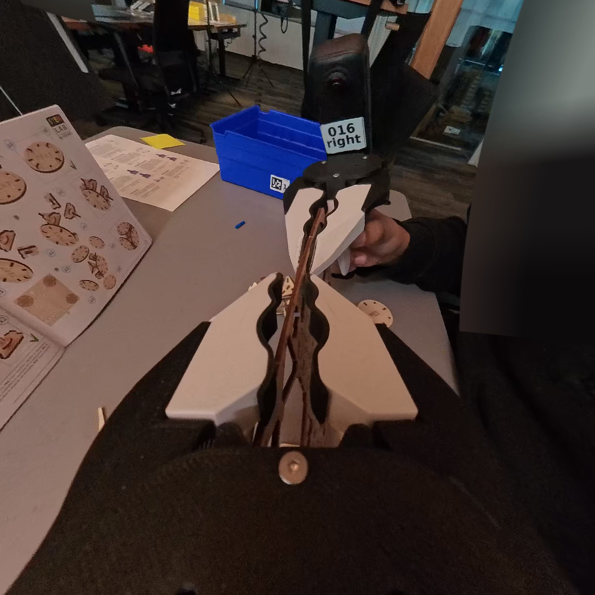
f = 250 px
From the viewpoint, pixel (326,105) is farther than pixel (392,371) by approximately 13.5 cm.
The distance separating pixel (353,207) and pixel (166,160) is roughly 55.6 cm.
Relative to the camera, pixel (92,262) sits at a depth of 28.3 cm.
Looking through the camera, pixel (187,321) is about 30.4 cm away.
When pixel (166,160) and pixel (353,207) are compared by distance to the camera, the closer is pixel (353,207).
The z-distance from the camera to pixel (148,0) is 231.2 cm.
Taking depth into account, pixel (326,105) and pixel (92,262) are 29.4 cm apart.
